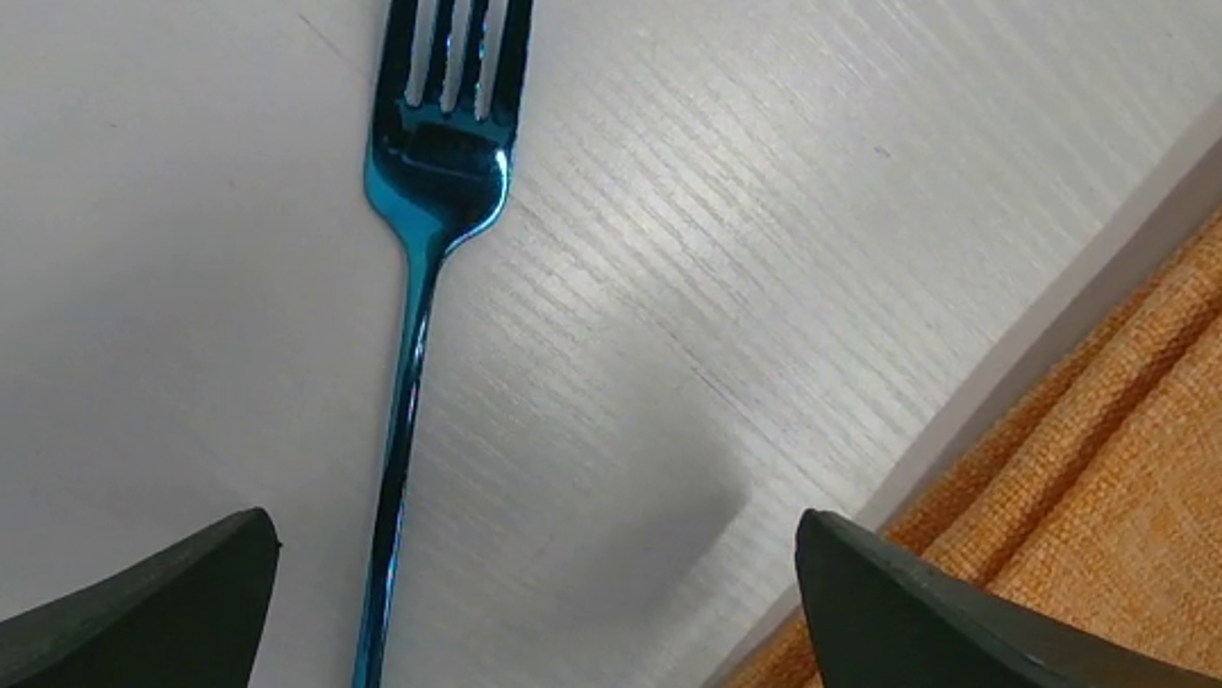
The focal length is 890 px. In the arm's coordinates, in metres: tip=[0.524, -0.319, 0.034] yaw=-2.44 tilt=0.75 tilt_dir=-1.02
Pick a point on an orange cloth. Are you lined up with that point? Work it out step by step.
Orange cloth: at (1105, 507)
Where the gripper would land if lowered straight down: (522, 513)
Error right in the image ≈ 0.101 m
Error up in the image ≈ 0.002 m
Image right, in the arm's axes = (cos(yaw), sin(yaw)) = (cos(-2.44), sin(-2.44)) = (-0.764, -0.645)
Image up, in the arm's axes = (-sin(yaw), cos(yaw)) = (0.645, -0.764)
Move = error right * image right + error up * image up = 0.101 * (-0.764, -0.645) + 0.002 * (0.645, -0.764) = (-0.076, -0.067) m
Goal = tip + move = (0.524, -0.319) + (-0.076, -0.067) = (0.448, -0.386) m
Distance to move = sqrt((-0.076)^2 + (-0.067)^2) = 0.101 m
Lined up (within 0.02 m)? 0.101 >= 0.02, so no
